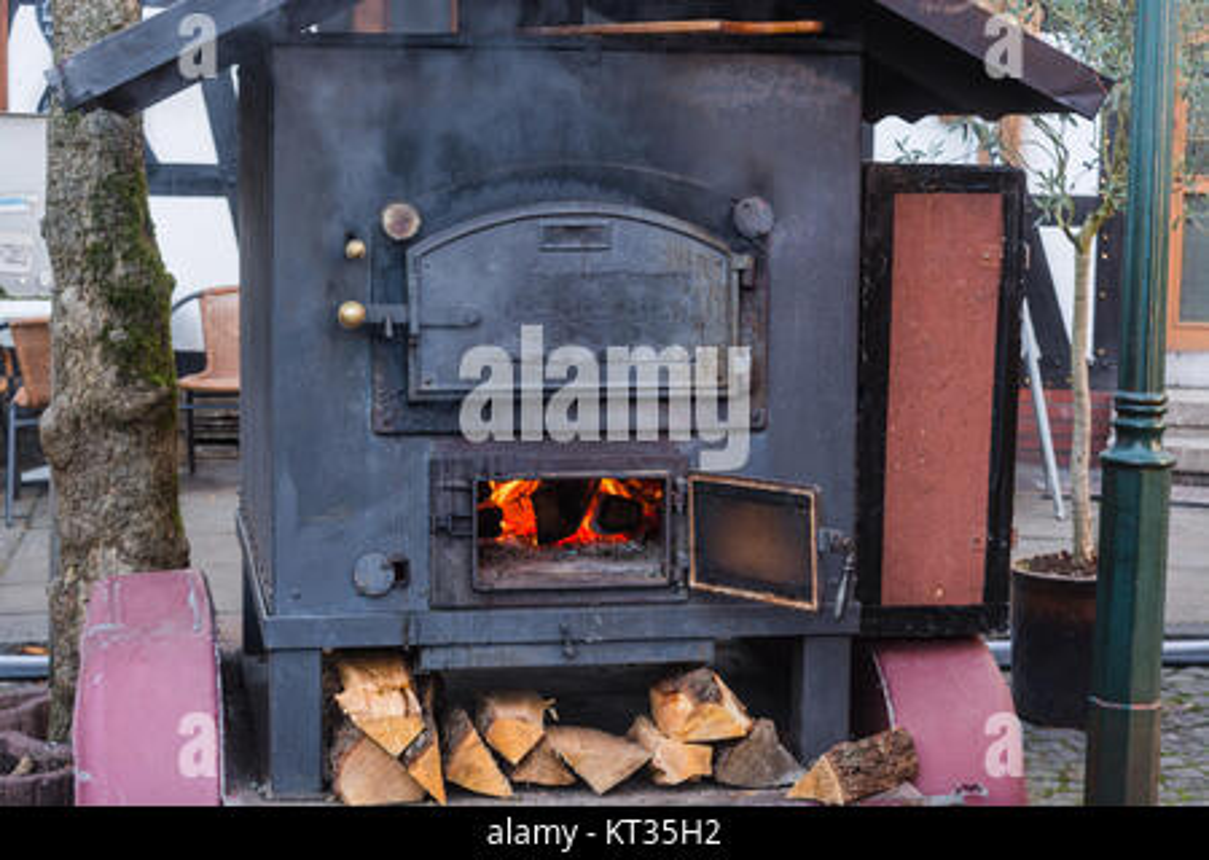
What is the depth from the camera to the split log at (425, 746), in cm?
364.6
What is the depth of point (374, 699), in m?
3.707
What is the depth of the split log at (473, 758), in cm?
372.5
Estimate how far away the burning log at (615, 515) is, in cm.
418.0
